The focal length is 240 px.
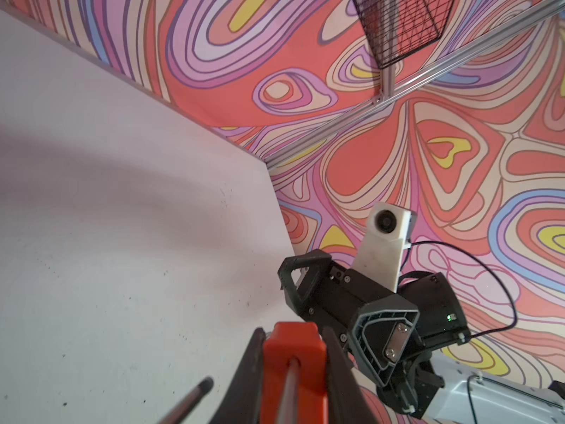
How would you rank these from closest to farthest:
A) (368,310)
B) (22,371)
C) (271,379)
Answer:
(271,379)
(368,310)
(22,371)

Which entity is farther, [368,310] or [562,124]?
[562,124]

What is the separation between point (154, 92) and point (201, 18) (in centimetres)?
16.4

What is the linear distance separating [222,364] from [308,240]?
1.676 feet

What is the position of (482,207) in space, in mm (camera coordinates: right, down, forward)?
(540, -12, 619)

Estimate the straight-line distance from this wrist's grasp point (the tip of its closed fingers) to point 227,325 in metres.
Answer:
0.340

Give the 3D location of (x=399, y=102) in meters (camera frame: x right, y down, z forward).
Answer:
(0.374, -0.325, 0.735)

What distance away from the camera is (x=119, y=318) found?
262 millimetres

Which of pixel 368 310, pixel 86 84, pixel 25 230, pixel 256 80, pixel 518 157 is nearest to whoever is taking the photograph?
pixel 368 310

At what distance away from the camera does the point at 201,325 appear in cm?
35.1

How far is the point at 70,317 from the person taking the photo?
0.227 metres

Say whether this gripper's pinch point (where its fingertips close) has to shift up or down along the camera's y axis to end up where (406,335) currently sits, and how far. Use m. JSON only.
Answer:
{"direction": "down", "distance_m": 0.042}

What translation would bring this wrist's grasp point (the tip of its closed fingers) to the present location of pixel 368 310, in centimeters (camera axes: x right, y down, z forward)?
(5.7, 1.3, 6.6)

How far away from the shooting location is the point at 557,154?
56.7cm

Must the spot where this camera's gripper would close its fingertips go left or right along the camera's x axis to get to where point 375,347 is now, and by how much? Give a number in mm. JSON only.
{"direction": "right", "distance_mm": 73}

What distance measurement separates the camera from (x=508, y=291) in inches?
22.91

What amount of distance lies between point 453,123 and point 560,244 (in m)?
0.379

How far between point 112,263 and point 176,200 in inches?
5.70

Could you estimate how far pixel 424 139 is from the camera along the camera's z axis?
0.695 metres

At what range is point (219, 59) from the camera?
0.465 meters

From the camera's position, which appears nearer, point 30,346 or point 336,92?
point 30,346

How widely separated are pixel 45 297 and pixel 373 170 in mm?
757

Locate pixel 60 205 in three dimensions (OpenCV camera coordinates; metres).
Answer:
(-0.229, -0.006, 0.252)

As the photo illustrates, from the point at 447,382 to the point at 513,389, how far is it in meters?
0.088

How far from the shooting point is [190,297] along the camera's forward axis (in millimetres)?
352

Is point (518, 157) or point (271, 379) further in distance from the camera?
point (518, 157)

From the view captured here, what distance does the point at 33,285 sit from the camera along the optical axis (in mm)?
214
